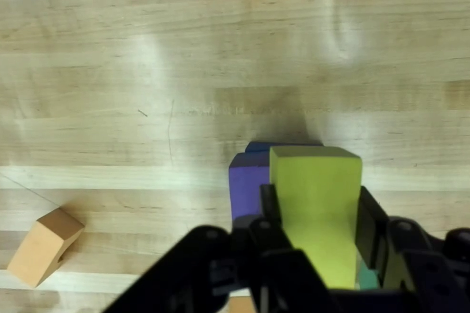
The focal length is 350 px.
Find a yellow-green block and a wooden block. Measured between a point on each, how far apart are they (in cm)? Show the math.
Yellow-green block: pixel (315, 171), depth ≈ 15.3 cm
Wooden block: pixel (55, 231), depth ≈ 36.5 cm
Gap in the image plane ≈ 24.2 cm
Depth gap = 36.5 - 15.3 = 21.2 cm
Distance = √(gap in the image plane² + depth gap²) = √(24.2² + 21.2²) = 32.2 cm
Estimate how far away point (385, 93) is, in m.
0.323
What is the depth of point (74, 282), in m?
0.420
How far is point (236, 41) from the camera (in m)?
0.325
